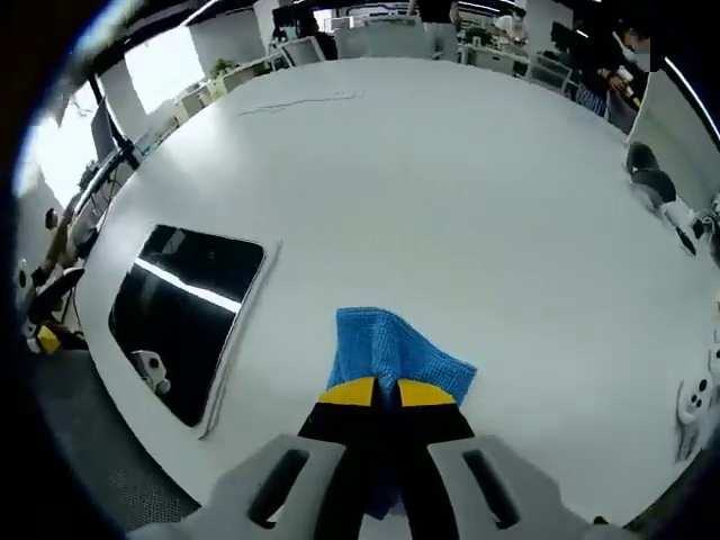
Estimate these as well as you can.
[request] Estimate the camera's range to the blue cleaning cloth located at (388, 351).
(1) 0.05 m (2) 0.08 m (3) 0.16 m (4) 0.11 m
[reply] (4)
[request] Estimate the camera's range to pixel (288, 280).
(1) 0.59 m (2) 0.08 m (3) 0.30 m (4) 0.16 m
[reply] (4)
[request] Estimate the camera's range to pixel (325, 298).
(1) 0.15 m (2) 0.32 m
[reply] (1)
[request] Estimate the camera's range to pixel (453, 189).
(1) 0.20 m (2) 0.14 m (3) 0.29 m
[reply] (1)
[request] Estimate the camera's range to pixel (302, 343).
(1) 0.13 m (2) 0.27 m
[reply] (1)
